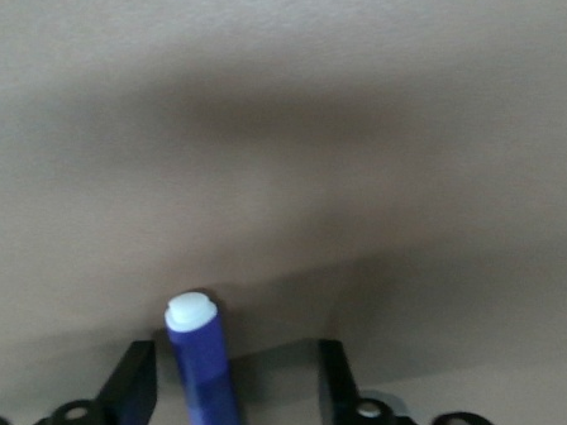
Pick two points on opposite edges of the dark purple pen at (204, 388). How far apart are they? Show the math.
True size ≈ 1.4 cm
Edges: (185, 392), (231, 383)
Apparent size = sqrt((231 - 185)^2 + (392 - 383)^2) = 47 px
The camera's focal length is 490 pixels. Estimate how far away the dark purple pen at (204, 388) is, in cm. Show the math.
Distance = focal length * true size / apparent size = 490 * 1.4 / 47 = 14.6 cm
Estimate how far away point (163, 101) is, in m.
0.13
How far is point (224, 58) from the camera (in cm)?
12.8
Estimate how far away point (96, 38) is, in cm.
12.7
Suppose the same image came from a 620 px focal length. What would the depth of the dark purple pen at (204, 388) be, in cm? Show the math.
Distance = focal length * true size / apparent size = 620 * 1.4 / 47 = 18.5 cm
